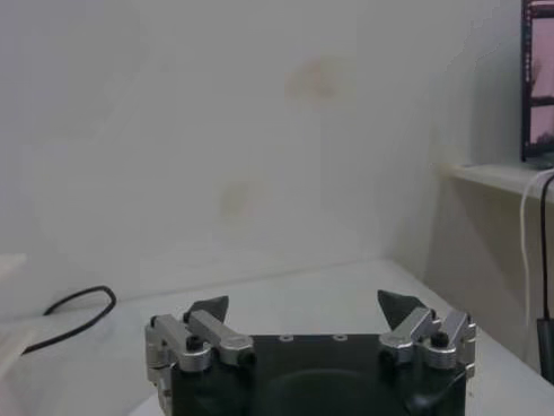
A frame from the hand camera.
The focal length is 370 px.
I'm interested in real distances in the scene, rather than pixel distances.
[INFO] spatial distance the point at 507,266 to the point at 413,269: 0.213 m
[INFO] depth of the point at 313,317: 0.507 m
[INFO] depth at the point at 507,266: 0.736 m
[INFO] depth to the point at 339,32: 0.575 m
[INFO] depth reading for the point at 306,221: 0.636 m
[INFO] Distance (the point at 98,224, the point at 313,317): 0.354 m
